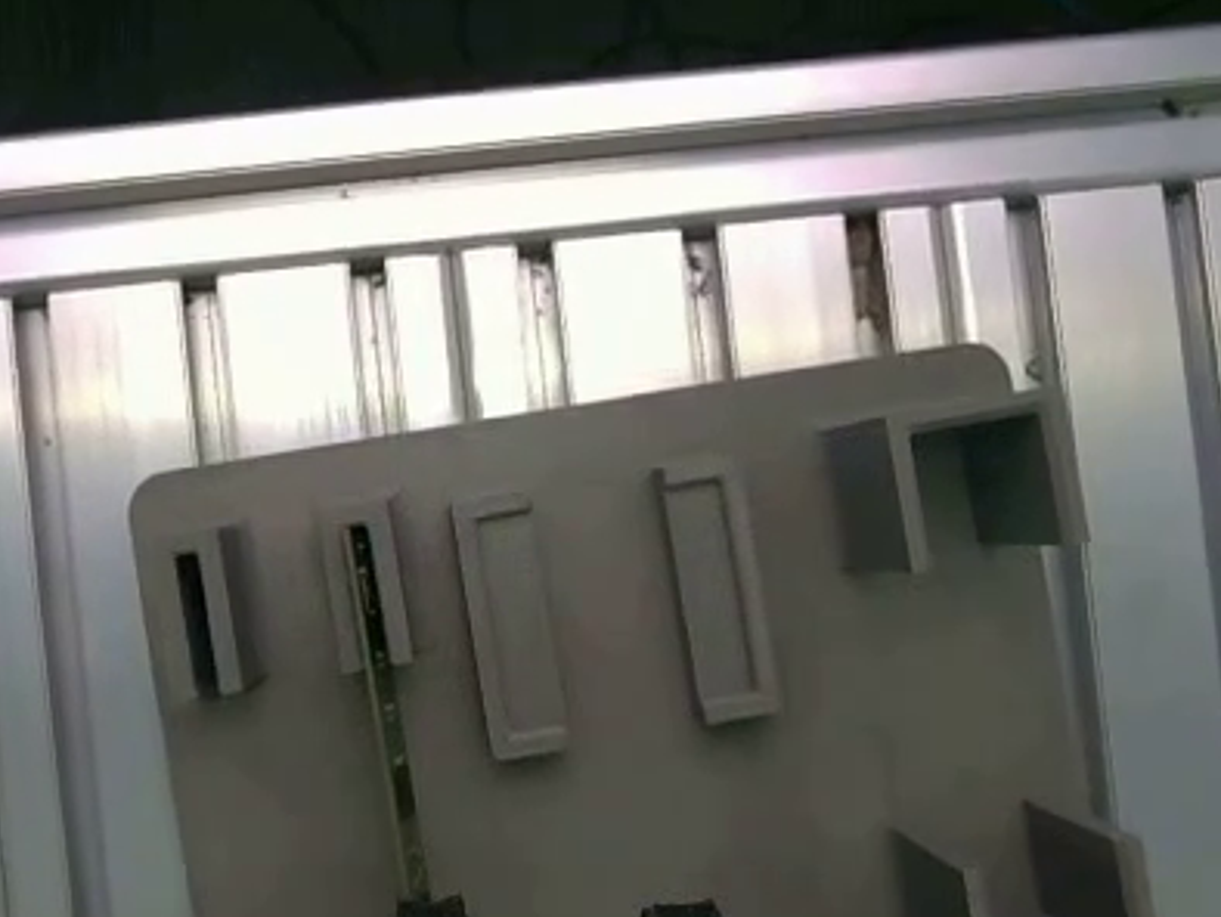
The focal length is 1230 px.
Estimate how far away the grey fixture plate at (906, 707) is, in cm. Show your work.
Real span: about 20.8 cm
Edges: (190, 875), (1078, 731)
Span in pixels = sqrt((1078 - 190)^2 + (875 - 731)^2) = 900 px
Depth = focal length * real span / span in pixels = 1230 * 20.8 / 900 = 28.4 cm
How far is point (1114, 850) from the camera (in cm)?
25.2
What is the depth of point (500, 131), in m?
0.29
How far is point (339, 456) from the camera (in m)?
0.28
